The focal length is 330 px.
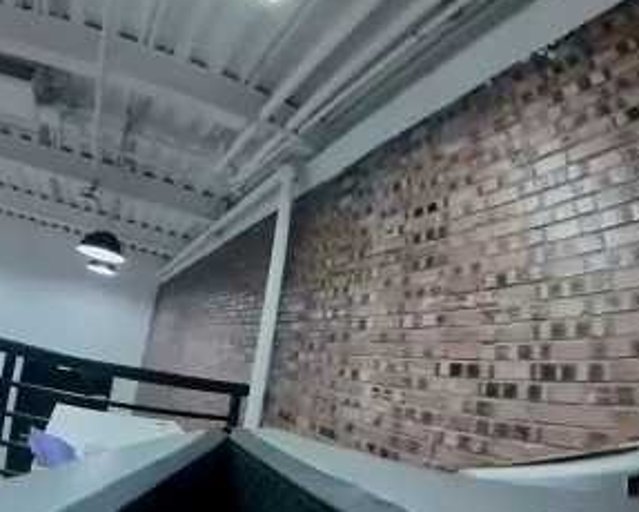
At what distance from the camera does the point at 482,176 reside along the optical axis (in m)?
1.341

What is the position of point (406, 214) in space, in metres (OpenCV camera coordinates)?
(0.414, -0.194, 1.633)

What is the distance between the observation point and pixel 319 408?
1697mm

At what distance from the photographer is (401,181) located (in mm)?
1713

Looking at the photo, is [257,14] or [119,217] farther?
[119,217]

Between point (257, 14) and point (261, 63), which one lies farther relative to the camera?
point (261, 63)

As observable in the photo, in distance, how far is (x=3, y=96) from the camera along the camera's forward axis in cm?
169.0

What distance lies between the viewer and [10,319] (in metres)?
4.265

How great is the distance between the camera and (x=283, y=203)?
2336 mm

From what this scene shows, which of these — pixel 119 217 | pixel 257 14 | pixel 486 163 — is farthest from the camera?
pixel 119 217

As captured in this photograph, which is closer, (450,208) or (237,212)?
(450,208)

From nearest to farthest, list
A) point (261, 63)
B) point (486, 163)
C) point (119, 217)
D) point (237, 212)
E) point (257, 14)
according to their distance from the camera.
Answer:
point (486, 163) → point (257, 14) → point (261, 63) → point (237, 212) → point (119, 217)

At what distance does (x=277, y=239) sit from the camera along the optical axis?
2.272m

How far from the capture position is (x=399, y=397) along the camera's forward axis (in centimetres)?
134.8

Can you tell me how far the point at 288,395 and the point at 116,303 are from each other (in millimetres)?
5136

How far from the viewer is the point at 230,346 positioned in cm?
284.3

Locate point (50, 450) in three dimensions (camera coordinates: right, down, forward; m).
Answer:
(-0.734, 0.570, 0.665)

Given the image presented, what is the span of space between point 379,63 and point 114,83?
1.633 meters

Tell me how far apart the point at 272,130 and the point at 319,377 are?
1525 millimetres

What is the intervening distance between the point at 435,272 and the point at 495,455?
27.99 inches

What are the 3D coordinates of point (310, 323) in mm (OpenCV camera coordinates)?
(-46, 403, 1993)

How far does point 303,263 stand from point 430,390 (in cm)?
121.5

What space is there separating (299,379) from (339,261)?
0.724 metres
